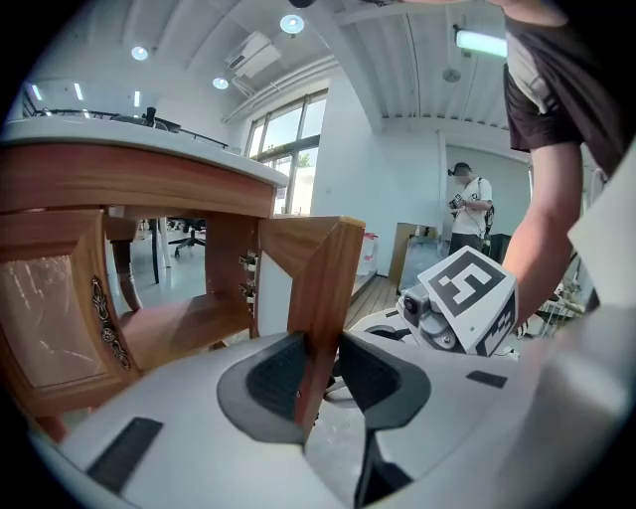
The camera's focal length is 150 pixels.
1. i need the depth for the spot at <229, 325>
(1) 0.63 metres
(2) 0.44 metres
(3) 0.31 metres
3
2. what is distance between the spot at <201, 135> and the spot at <441, 158>
(1) 13.82 metres
(2) 52.16 metres
(3) 26.85 metres
(4) 7.11 metres
4
3. Who is nearer to the camera, the spot at <376, 220> or the spot at <201, 135>?
(1) the spot at <376, 220>
(2) the spot at <201, 135>
1
4. Under 5 metres from the camera, the spot at <294, 137>?
(1) No
(2) Yes
2
